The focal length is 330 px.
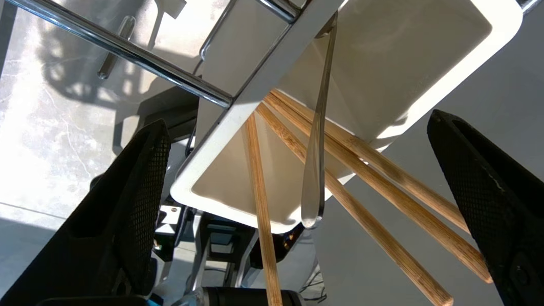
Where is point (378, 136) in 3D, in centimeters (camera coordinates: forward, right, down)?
(16.0, 5.1, -0.8)

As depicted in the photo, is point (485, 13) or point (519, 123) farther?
point (519, 123)

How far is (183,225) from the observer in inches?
30.72

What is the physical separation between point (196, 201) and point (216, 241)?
661mm

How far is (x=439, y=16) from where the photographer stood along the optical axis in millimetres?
154

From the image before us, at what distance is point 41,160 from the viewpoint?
2.847 ft

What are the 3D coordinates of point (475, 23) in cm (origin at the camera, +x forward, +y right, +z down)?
(13.6, 8.5, -5.4)

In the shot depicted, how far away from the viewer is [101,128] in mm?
823

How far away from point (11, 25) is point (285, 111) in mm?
712

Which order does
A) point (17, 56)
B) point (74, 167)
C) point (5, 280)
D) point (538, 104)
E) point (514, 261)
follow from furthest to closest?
1. point (5, 280)
2. point (74, 167)
3. point (17, 56)
4. point (538, 104)
5. point (514, 261)

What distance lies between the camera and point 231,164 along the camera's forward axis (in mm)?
193

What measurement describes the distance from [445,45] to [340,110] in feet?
0.195

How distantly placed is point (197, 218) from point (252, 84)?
0.667m

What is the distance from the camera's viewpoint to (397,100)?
0.157 meters

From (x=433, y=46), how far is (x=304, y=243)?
71.4 centimetres

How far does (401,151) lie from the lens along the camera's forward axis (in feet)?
0.720

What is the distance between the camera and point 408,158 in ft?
0.713

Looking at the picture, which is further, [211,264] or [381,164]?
[211,264]

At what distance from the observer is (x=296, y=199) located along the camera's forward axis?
192mm

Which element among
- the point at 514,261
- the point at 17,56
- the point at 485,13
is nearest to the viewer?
the point at 514,261

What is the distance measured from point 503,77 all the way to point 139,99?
754 mm

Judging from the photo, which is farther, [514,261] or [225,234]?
[225,234]

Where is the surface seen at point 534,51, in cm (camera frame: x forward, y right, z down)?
(16.9, 13.6, -5.2)
